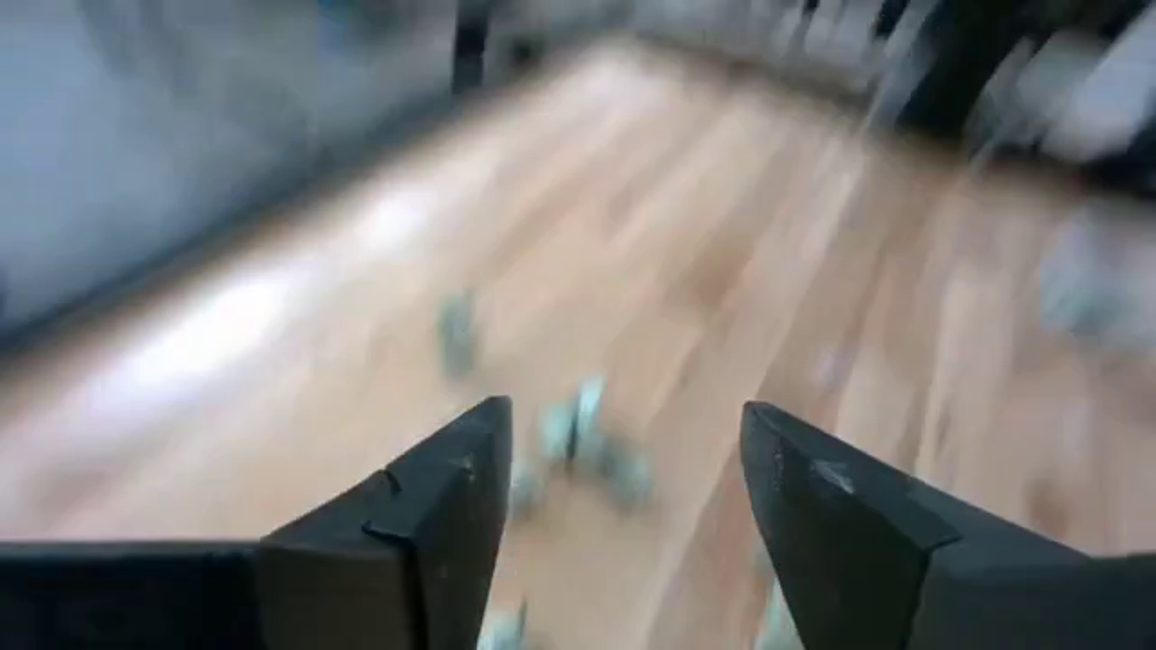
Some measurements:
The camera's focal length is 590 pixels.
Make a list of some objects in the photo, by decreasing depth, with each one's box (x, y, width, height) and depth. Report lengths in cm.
small pale green object: [439, 291, 36, 86], 34.0 cm
small pale green object: [576, 376, 31, 65], 29.9 cm
small pale green object: [540, 403, 34, 59], 28.5 cm
small pale green object: [596, 439, 58, 70], 28.2 cm

